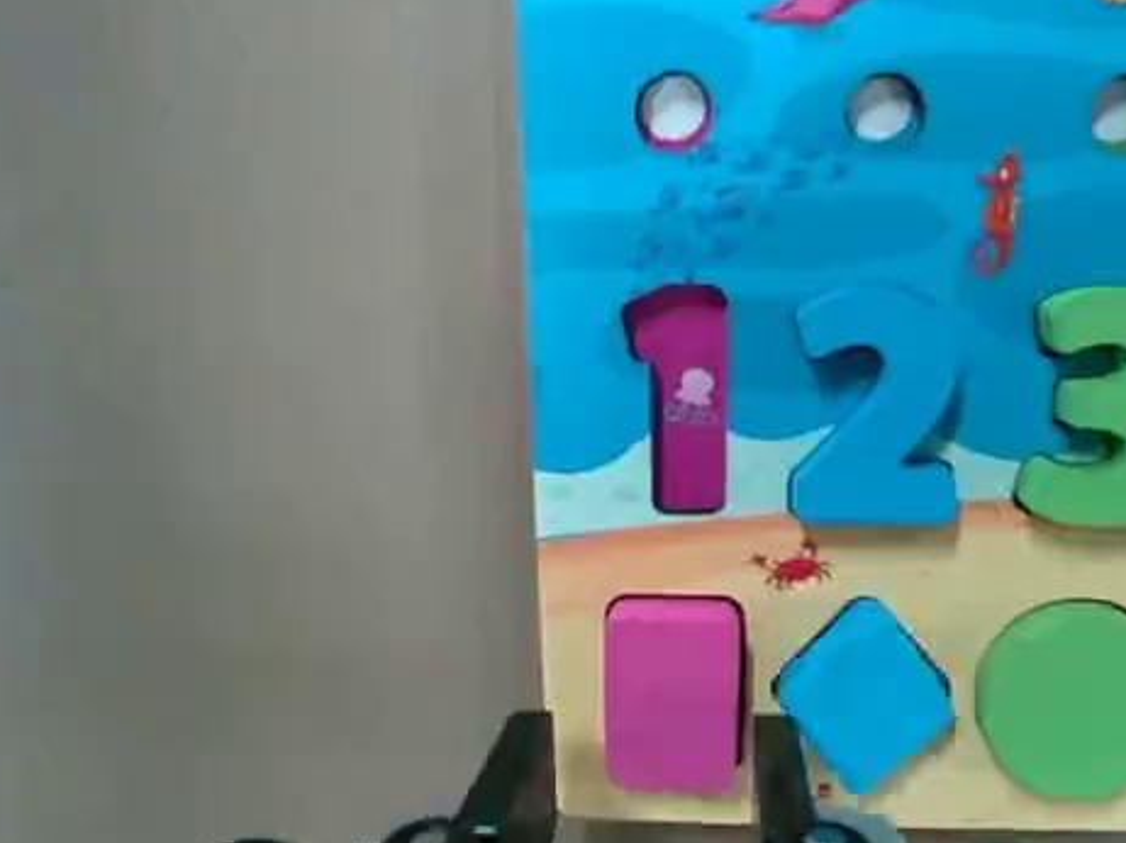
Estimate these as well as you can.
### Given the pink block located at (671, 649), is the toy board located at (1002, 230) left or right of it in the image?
right

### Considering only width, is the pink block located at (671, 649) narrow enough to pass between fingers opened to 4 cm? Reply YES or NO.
YES

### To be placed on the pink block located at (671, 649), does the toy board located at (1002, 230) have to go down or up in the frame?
down

